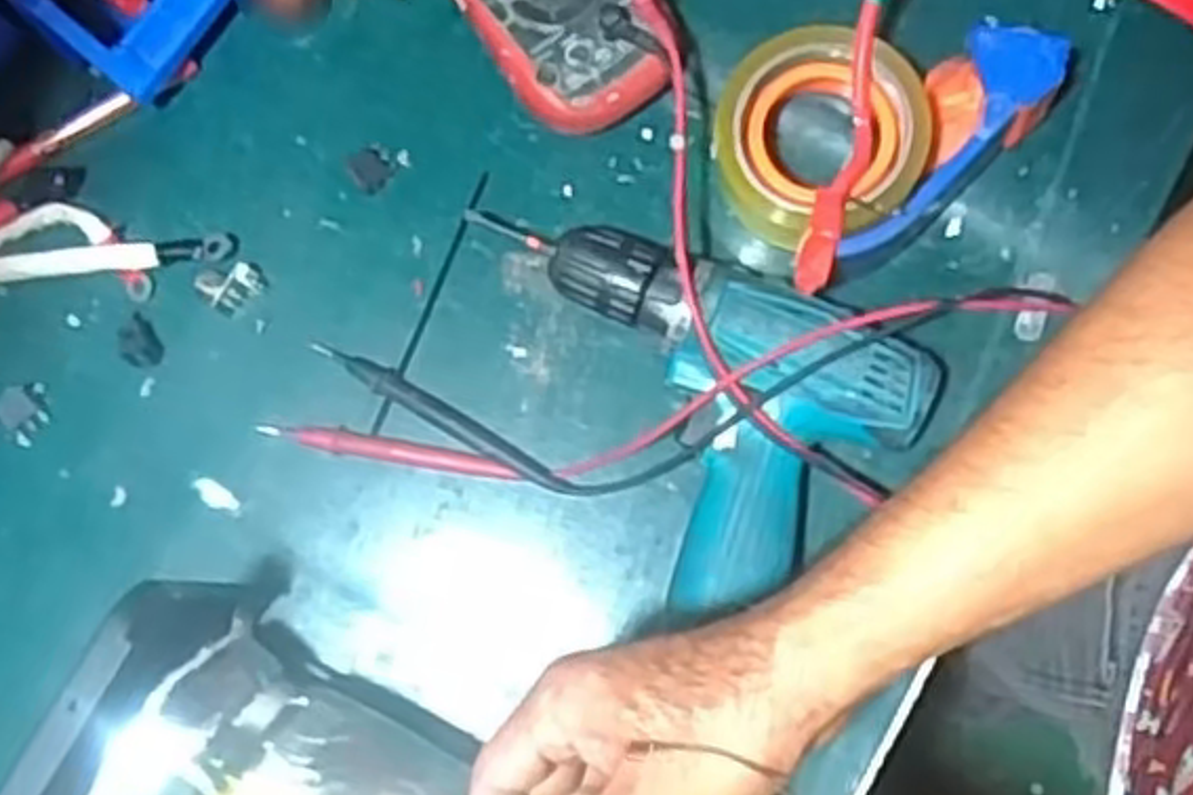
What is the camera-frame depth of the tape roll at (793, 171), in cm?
63.2
